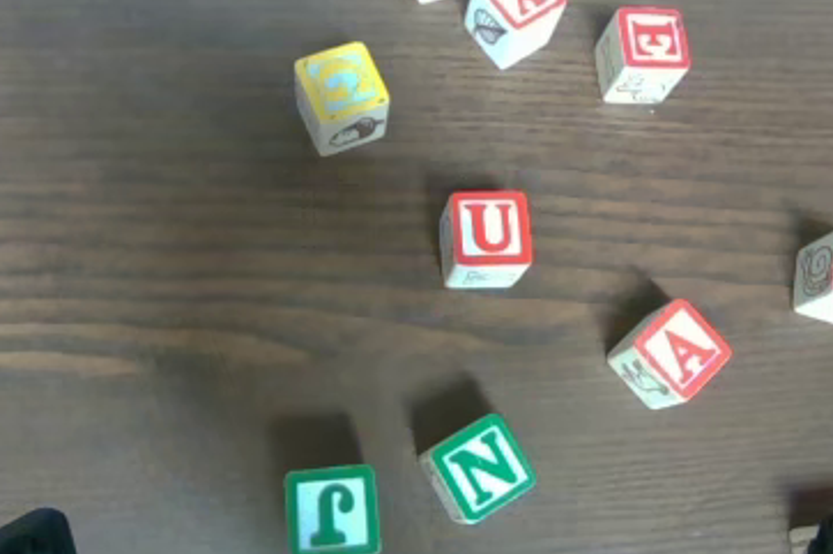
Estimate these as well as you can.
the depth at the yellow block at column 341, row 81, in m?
0.296 meters.
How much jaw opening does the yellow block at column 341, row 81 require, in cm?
2.8 centimeters.
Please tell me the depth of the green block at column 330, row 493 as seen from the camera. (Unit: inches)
10.0 inches.
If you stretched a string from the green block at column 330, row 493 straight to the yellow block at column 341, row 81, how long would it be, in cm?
15.7 centimeters.
